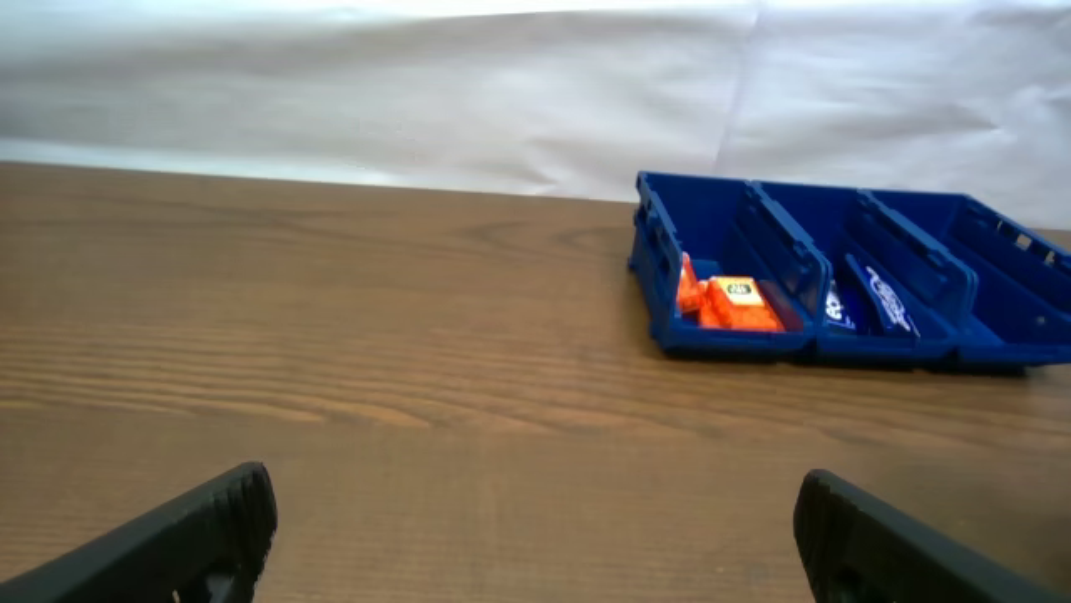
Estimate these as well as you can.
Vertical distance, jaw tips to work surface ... 16.2 cm
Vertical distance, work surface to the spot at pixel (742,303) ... 3.5 cm
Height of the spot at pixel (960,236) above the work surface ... 5.7 cm
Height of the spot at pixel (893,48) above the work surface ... 17.9 cm
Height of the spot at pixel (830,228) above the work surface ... 4.6 cm
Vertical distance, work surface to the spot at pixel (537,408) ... 0.0 cm
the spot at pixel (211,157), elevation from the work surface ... 2.4 cm
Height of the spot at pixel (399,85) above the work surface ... 11.0 cm
